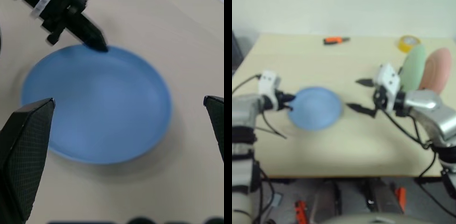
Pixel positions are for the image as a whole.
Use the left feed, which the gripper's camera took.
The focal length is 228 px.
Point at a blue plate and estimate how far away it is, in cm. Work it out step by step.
Position in the image: (97, 103)
Edge pixels: (21, 102), (170, 108)
Size in pixels = √((170 − 21)² + (108 − 102)²) = 149 px
Actual size ≈ 19.1 cm
Distance = focal length × actual size / size in pixels = 228 × 19.1 / 149 = 29.2 cm
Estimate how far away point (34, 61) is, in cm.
34.7
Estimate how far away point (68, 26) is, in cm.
32.3
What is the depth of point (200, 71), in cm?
40.1
